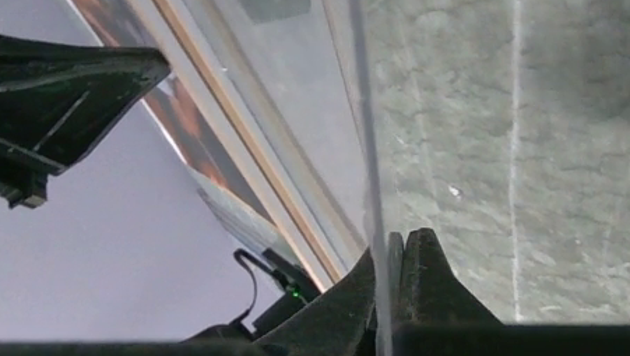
depth to pixel (576, 250) = 17.5cm
depth to pixel (380, 307) = 9.2cm
depth to pixel (597, 254) = 16.7cm
depth to pixel (257, 127) = 37.5cm
depth to pixel (460, 263) = 26.0cm
